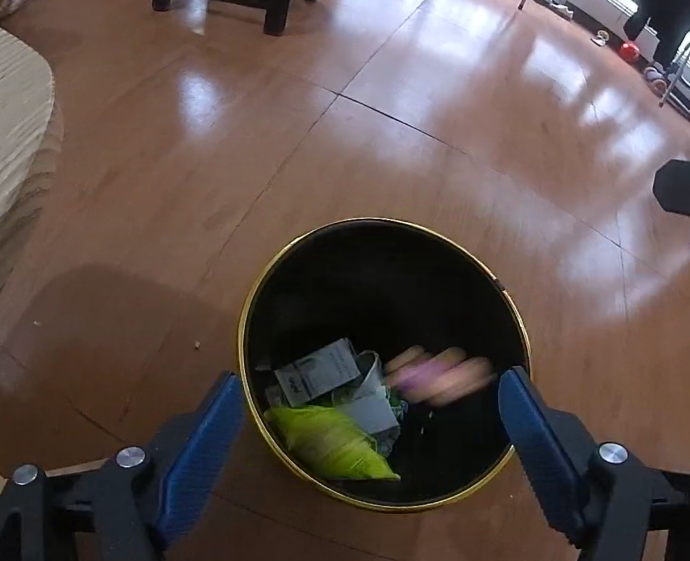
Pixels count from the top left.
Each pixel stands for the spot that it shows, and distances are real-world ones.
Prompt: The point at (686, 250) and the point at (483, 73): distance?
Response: 93.2 centimeters

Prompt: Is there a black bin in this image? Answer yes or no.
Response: yes

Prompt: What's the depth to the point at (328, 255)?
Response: 36.8 centimeters

